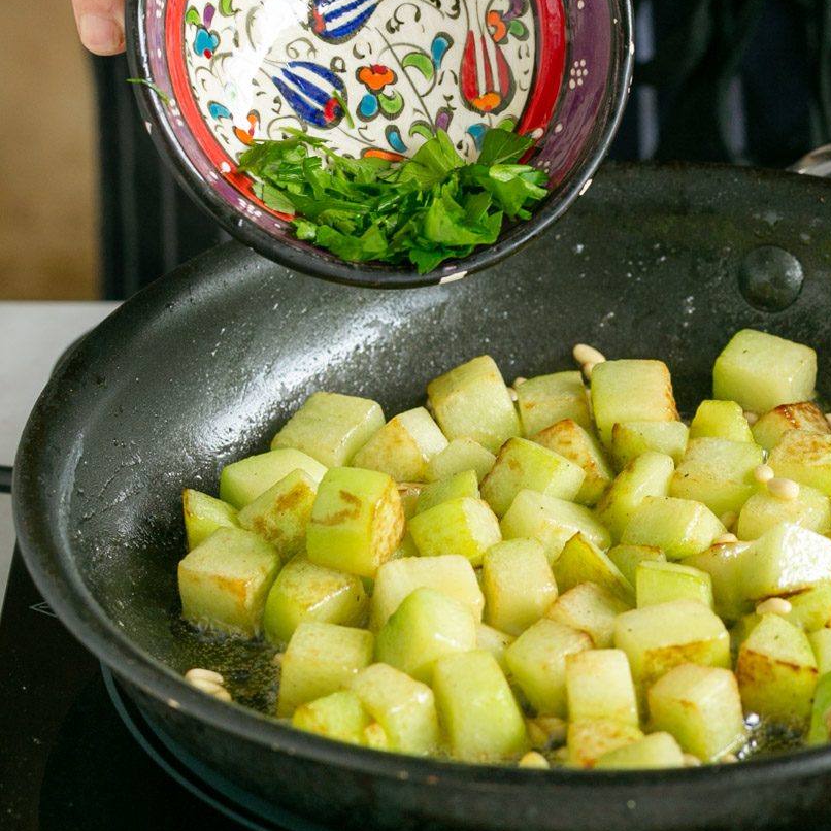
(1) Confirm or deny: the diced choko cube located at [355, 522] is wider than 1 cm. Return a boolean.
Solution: True
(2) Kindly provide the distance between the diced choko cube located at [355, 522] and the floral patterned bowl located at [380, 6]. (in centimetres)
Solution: About 12.9 cm.
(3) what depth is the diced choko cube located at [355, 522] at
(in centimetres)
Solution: About 54.5 cm.
